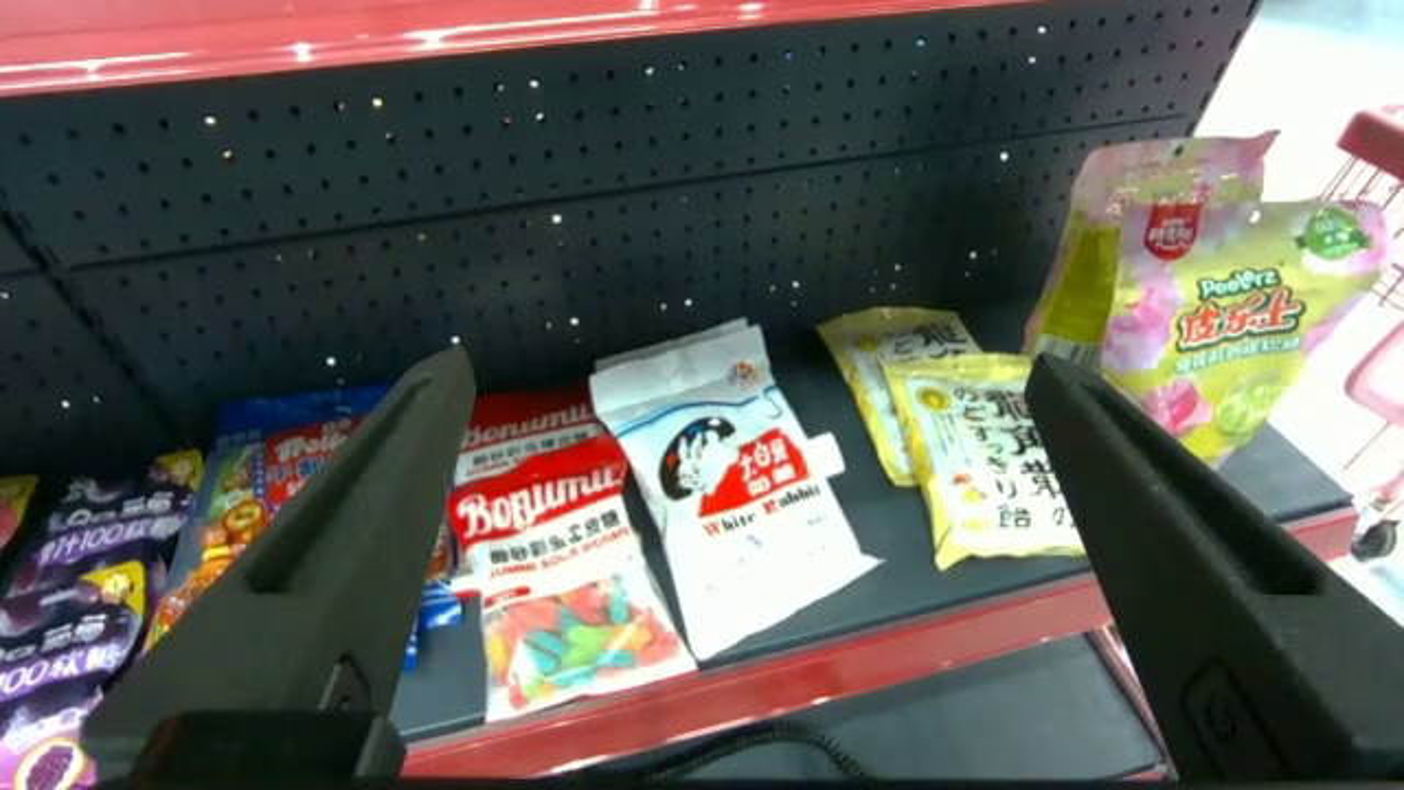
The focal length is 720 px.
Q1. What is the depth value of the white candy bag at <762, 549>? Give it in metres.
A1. about 0.478 m

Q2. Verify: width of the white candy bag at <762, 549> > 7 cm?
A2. yes

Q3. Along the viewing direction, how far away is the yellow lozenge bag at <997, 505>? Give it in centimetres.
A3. about 50.6 cm

